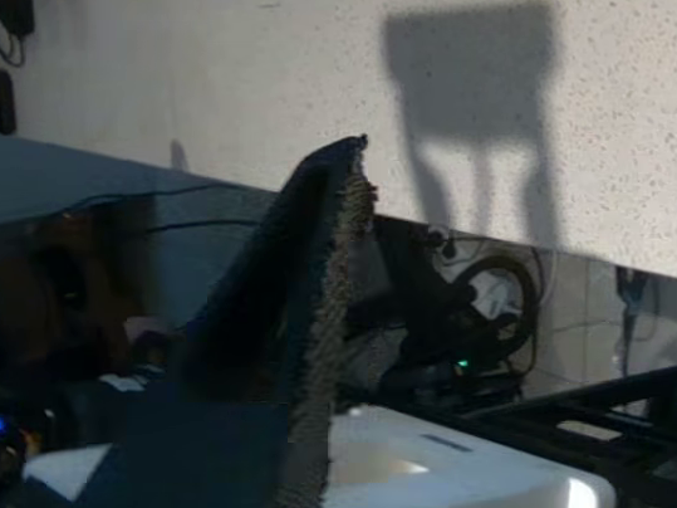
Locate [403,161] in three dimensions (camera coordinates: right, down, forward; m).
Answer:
(0.048, -0.067, 0.576)

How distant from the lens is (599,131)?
449 mm

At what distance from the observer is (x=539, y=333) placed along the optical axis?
1502mm

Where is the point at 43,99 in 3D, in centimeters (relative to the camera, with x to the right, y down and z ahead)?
(-34.1, -18.2, 99.3)

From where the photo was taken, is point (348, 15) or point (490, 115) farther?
point (348, 15)

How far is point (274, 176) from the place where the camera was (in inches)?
27.27

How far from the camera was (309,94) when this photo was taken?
2.077 ft

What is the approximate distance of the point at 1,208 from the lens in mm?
2298

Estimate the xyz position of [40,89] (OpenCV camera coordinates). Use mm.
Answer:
(-343, -193, 990)

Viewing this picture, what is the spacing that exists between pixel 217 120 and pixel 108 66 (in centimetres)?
18.9

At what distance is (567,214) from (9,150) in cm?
204.7

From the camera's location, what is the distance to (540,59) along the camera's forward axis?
1.533ft

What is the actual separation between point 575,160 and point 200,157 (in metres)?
0.406

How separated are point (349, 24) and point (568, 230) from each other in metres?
0.222

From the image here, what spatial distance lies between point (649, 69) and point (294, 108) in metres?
0.310

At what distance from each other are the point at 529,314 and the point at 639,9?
1.141 m

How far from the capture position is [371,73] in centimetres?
57.7

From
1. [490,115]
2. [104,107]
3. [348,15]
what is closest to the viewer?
[490,115]

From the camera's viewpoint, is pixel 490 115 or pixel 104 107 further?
pixel 104 107

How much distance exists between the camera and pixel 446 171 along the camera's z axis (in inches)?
21.55

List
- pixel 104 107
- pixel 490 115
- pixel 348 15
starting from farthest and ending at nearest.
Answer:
pixel 104 107, pixel 348 15, pixel 490 115

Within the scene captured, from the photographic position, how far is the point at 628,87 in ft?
1.403
